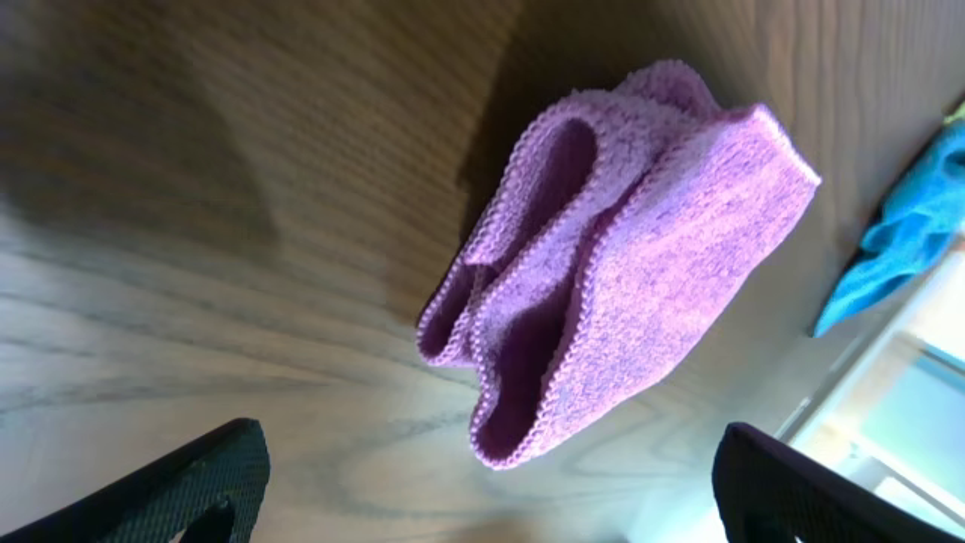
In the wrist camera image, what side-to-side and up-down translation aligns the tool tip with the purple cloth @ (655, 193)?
Right: 42 mm, then up: 37 mm
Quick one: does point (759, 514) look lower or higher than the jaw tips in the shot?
Lower
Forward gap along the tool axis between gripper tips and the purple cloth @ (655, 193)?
45 mm
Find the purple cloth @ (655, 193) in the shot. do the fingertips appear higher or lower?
Lower
